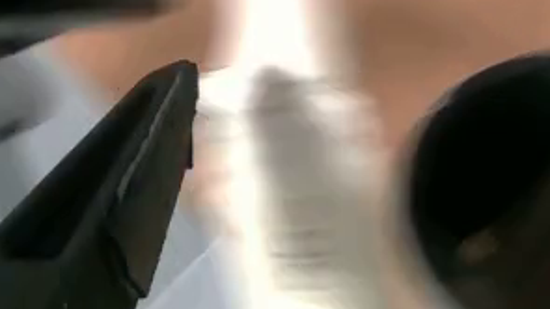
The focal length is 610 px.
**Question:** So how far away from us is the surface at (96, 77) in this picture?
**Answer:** 77.8 centimetres

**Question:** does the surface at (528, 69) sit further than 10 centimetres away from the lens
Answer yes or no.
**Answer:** yes

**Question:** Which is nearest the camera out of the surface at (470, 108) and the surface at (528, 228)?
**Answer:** the surface at (528, 228)

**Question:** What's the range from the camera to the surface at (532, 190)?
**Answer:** 24.1 centimetres

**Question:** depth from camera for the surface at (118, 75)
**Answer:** 76.0 centimetres

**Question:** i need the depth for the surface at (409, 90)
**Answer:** 57.3 centimetres

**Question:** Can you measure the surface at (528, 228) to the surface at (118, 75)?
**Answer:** 61.2 centimetres

